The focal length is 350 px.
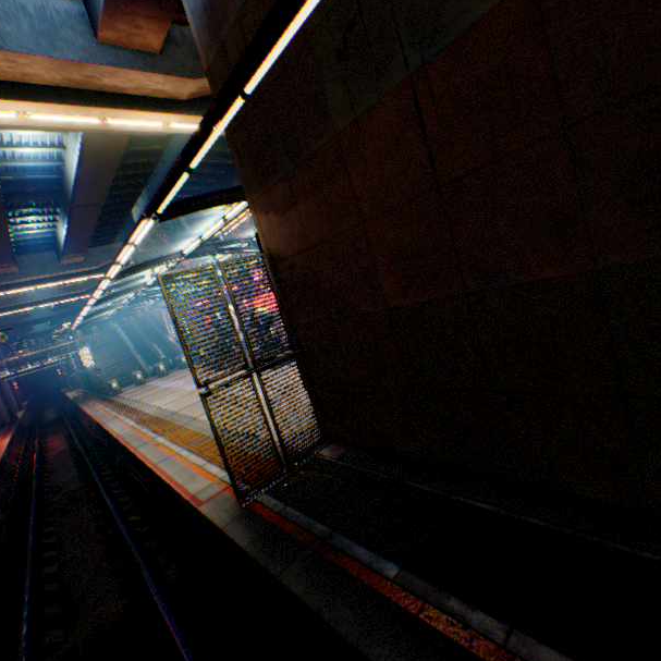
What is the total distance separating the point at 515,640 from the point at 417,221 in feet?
16.1

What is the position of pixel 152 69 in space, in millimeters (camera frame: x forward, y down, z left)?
(12788, -9713, 6578)

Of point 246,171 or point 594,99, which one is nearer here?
point 594,99

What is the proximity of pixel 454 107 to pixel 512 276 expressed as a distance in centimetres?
222

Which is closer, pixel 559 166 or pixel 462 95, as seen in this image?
pixel 559 166

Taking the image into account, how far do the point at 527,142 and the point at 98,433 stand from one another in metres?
25.4

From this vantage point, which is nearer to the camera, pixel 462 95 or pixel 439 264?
pixel 462 95

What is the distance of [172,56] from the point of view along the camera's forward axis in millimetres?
13292

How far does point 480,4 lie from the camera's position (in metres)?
3.75

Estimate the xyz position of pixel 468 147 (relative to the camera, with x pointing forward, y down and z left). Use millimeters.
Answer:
(4297, -2288, -1728)

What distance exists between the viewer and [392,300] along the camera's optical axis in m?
5.93

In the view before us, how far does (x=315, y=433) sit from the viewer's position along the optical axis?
941 cm

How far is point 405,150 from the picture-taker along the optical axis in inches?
193

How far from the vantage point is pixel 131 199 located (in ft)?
95.9

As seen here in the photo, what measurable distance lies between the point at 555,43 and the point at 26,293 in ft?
193

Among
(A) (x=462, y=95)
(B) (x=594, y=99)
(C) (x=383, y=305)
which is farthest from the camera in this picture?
(C) (x=383, y=305)

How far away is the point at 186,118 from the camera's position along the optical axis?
1507 centimetres

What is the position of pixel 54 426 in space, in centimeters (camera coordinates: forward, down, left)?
(3213, 871, 2514)

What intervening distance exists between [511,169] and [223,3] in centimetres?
665

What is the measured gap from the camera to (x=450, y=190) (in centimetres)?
463

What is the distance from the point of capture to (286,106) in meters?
6.30

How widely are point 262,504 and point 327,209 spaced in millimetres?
5836

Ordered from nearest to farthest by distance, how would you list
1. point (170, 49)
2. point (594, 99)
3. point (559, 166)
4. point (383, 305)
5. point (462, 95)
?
1. point (594, 99)
2. point (559, 166)
3. point (462, 95)
4. point (383, 305)
5. point (170, 49)
